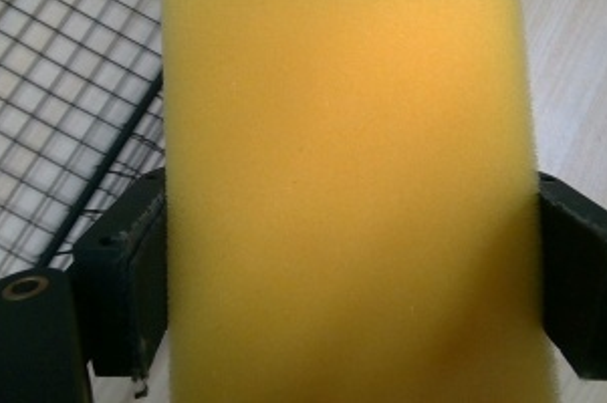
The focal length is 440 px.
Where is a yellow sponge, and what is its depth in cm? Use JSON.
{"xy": [353, 242], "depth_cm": 7.6}
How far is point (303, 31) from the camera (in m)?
0.078
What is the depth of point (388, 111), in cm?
7.8
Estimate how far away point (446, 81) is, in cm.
7.8
